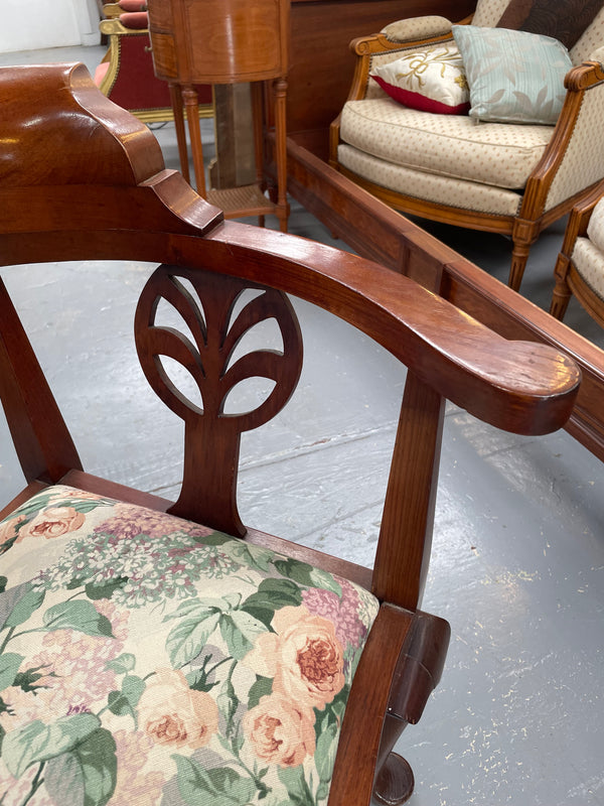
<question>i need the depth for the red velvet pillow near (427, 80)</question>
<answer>2.70 m</answer>
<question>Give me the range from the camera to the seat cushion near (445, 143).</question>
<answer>2.53 m</answer>
